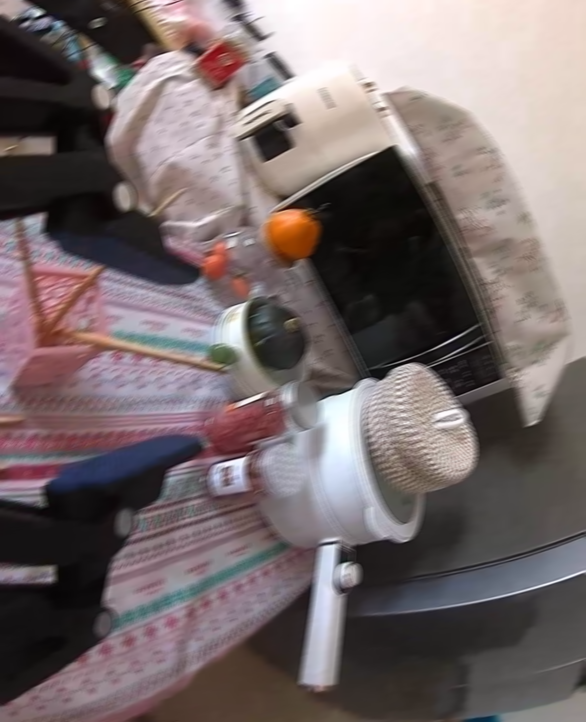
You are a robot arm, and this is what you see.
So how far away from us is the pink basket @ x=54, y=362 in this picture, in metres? 0.239
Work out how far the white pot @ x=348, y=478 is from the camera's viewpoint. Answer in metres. 0.393
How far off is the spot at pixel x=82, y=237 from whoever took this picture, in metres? 0.066
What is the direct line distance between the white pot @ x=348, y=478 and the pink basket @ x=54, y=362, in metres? 0.325
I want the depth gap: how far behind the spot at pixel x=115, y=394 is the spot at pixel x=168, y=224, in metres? 0.324
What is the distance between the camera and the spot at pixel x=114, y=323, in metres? 0.389
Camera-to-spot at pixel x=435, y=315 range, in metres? 0.571
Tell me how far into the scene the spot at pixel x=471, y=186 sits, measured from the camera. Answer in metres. 0.454
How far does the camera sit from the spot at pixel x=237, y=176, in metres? 0.619
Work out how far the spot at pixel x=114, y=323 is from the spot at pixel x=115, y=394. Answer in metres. 0.088
